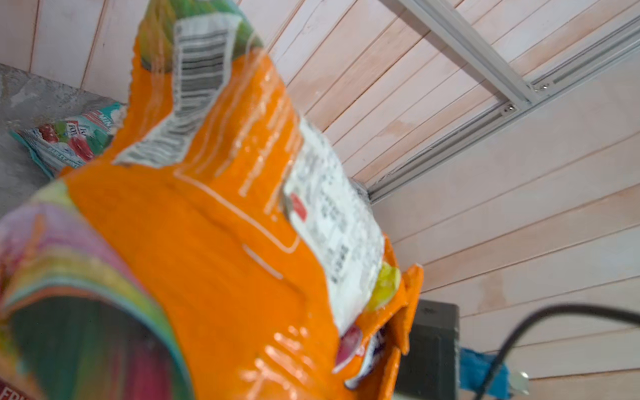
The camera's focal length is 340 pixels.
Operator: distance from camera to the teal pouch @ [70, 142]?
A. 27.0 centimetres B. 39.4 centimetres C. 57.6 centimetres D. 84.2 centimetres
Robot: B
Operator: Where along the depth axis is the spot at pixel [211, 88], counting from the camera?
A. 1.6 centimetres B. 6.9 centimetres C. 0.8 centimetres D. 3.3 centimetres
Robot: B
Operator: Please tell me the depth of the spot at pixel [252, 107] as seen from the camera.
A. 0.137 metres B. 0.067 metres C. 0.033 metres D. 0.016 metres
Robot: B
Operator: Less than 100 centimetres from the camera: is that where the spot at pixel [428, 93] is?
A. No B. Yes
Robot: B
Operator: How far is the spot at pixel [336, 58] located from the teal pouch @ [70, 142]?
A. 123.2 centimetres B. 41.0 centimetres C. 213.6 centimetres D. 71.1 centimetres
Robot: B
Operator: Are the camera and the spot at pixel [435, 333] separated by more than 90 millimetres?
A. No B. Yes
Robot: B
